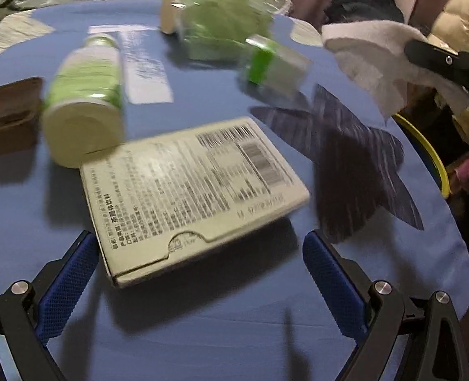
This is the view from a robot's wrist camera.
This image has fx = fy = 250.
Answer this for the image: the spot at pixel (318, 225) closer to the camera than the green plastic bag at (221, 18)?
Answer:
Yes.
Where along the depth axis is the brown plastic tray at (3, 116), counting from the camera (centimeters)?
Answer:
14.2 centimeters.
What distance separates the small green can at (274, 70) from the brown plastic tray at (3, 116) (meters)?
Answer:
0.268 meters.
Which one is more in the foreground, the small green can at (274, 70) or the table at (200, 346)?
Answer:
The table.
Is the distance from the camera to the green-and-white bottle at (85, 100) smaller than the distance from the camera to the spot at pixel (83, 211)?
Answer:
Yes.
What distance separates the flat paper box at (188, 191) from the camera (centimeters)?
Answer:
12.6 centimeters.
